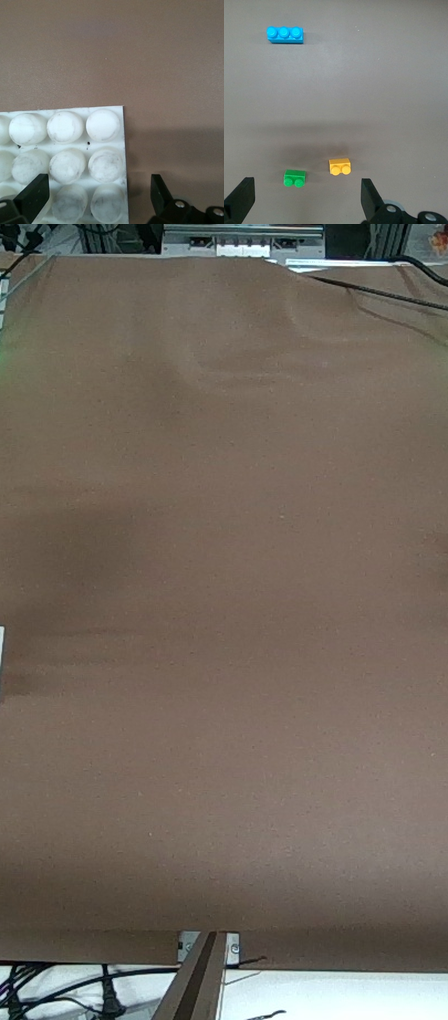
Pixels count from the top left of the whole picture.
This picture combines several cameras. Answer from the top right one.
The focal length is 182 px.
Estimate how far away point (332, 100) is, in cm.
54.9
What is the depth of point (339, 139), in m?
0.570
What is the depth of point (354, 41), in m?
0.524
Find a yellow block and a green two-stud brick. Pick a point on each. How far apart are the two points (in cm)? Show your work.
Yellow block: at (340, 166), depth ≈ 54.2 cm
Green two-stud brick: at (295, 177), depth ≈ 54.2 cm
Difference across the image ≈ 14.0 cm
Depth difference = 54.2 - 54.2 = 0.0 cm
Total distance = √(difference across the image² + depth difference²) = √(14.0² + 0.0²) = 14.0 cm
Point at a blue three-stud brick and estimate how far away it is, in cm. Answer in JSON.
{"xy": [284, 34], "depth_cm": 47.2}
